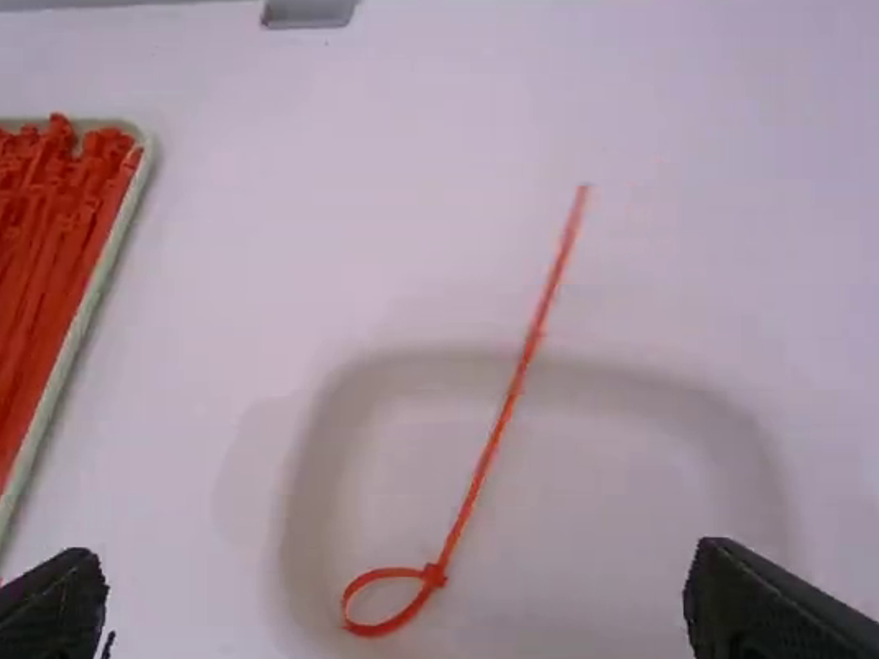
lateral move to align with the bowl at (638, 503) (inches) = 3.9 right
gripper approach offset of the bowl at (638, 503) (inches) = 5.4
